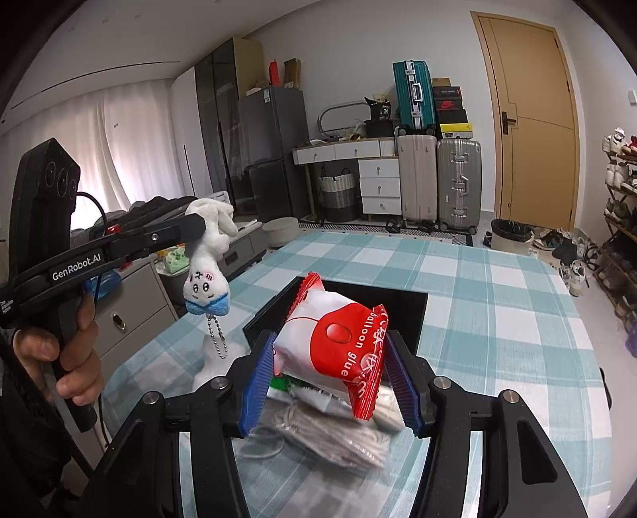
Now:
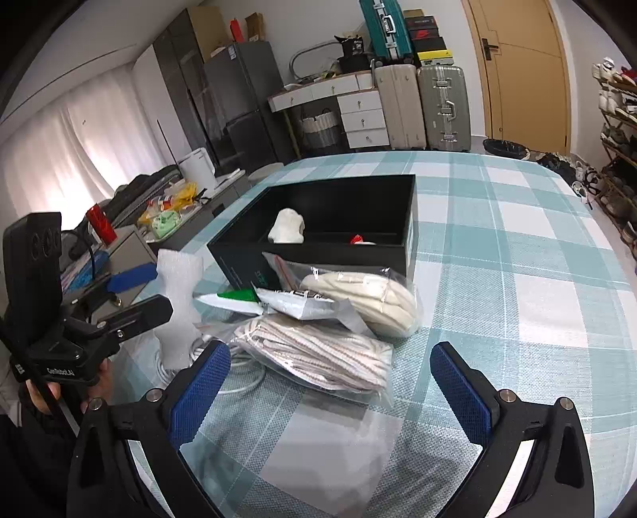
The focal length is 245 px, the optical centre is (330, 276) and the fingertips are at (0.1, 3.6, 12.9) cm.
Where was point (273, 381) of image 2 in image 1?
[290, 452]
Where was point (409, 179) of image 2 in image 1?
[423, 297]
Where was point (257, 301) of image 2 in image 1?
[288, 391]
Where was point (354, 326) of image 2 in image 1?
[365, 423]
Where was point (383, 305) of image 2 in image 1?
[390, 412]
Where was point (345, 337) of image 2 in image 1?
[356, 429]
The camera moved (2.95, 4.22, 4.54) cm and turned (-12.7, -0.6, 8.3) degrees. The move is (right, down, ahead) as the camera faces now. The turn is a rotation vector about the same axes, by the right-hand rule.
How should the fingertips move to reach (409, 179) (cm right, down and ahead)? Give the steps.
In image 1: (423, 297)
Lens distortion: too large to triangulate
Depth ≈ 20.9 cm
Right of the camera ≈ 7.4 cm
Down from the camera ≈ -9.1 cm
From the fingertips = (right, down, depth) - fingertips = (7.4, -9.1, 20.9) - (0.1, 3.6, 12.9) = (7.3, -12.7, 8.0) cm
Would the fingertips close on that exact spot? no
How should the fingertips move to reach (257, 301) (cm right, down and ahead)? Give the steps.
In image 1: (288, 391)
Lens distortion: small
Without the rotation = (288, 391) rotated by (12.7, 0.6, -8.3) degrees = (306, 334)
Parallax in x = 306 - 257 = 49 px
Pixels from centre = 306 - 330 = -24 px
Depth = (focal length × move right - pixels from centre × move ahead) / parallax = (245 × 2.95 - (-24) × 4.54) / 49 = (722.75 - (-108.96)) / 49 = 831.71 / 49 = 17.0 cm
Right of the camera = (x - centre x) × depth / focal length = (257 - 330) × 17.0 / 245 = -5.1 cm
Down from the camera = (y - centre y) × depth / focal length = (301 - 276) × 17.0 / 245 = 1.7 cm
From the fingertips = (right, down, depth) - fingertips = (-5.1, 1.7, 17.0) - (0.1, 3.6, 12.9) = (-5.2, -1.9, 4.1) cm
Would the fingertips close on that exact spot? no
